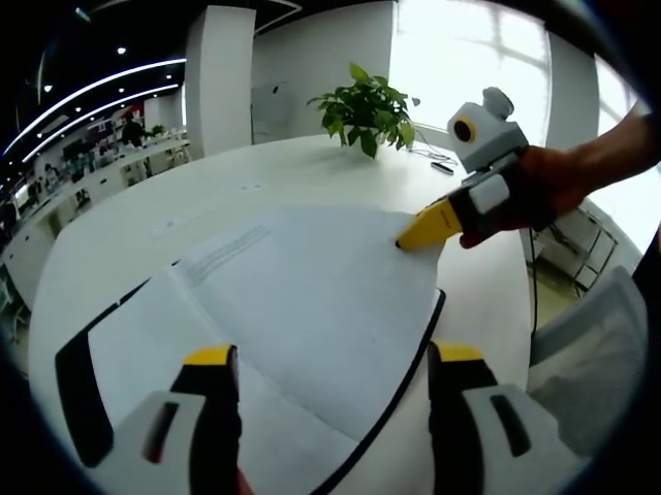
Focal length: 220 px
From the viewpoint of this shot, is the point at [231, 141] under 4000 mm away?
yes
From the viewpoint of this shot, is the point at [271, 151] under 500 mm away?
no
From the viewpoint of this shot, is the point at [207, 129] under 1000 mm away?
no
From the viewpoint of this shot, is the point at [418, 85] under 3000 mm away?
yes
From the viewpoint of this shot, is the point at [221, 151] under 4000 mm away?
yes
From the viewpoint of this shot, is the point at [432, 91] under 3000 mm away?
yes
